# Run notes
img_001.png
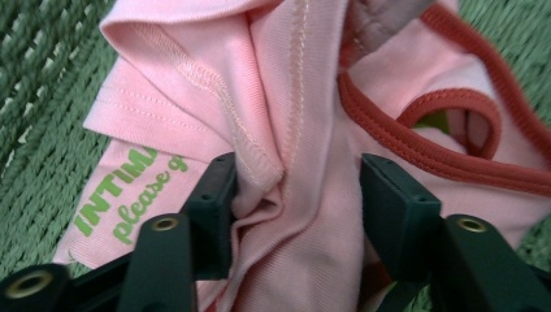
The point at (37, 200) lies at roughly 0.148 m from the camera.
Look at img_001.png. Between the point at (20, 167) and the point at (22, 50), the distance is 0.062 m.
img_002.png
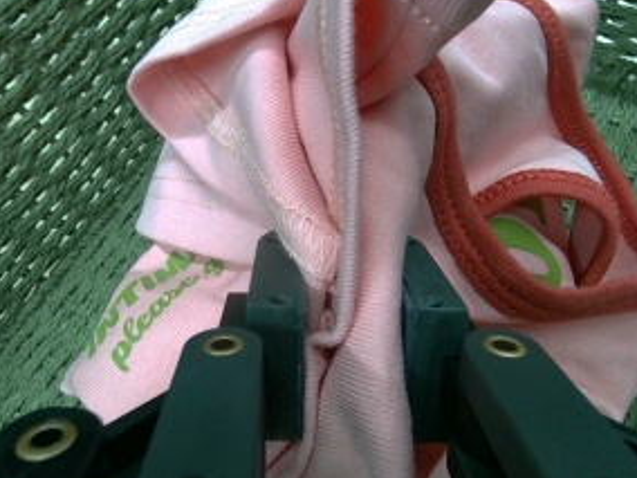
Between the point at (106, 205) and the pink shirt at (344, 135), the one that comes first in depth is the pink shirt at (344, 135).
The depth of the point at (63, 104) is 0.191 m.
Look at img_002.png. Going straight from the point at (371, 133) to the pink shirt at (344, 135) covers 0.011 m.
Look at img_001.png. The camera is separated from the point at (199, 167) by 0.118 m.
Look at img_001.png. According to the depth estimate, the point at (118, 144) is 0.126 m from the camera.
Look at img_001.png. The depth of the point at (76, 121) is 0.150 m.
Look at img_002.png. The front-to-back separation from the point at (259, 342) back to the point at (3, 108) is 0.099 m.
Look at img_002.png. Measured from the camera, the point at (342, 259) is 0.082 m away.
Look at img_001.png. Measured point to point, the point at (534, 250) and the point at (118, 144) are 0.165 m apart.
